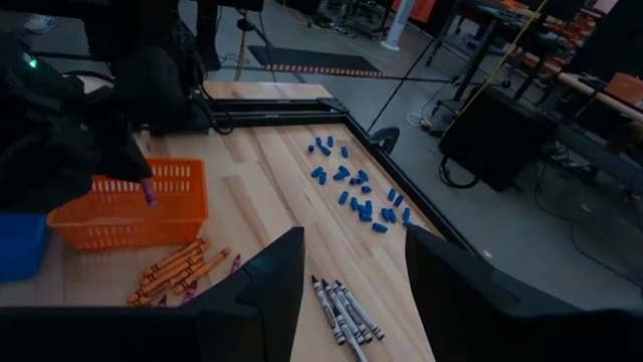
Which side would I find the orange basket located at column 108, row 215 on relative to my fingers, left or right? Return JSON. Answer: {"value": "left"}
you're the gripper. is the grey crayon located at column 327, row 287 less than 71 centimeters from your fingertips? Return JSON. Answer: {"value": true}
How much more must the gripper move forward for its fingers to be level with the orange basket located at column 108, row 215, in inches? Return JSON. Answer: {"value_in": 10.7}
